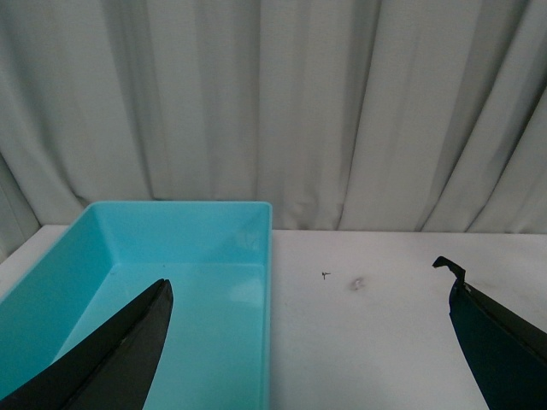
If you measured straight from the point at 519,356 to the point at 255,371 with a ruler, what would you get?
approx. 31.8 centimetres
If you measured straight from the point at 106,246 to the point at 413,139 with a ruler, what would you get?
approx. 44.5 centimetres
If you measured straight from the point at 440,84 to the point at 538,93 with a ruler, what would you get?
approx. 13.3 centimetres
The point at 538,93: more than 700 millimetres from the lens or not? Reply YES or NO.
NO
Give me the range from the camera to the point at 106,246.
approx. 47.3 centimetres
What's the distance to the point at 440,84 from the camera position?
approx. 41.5 centimetres
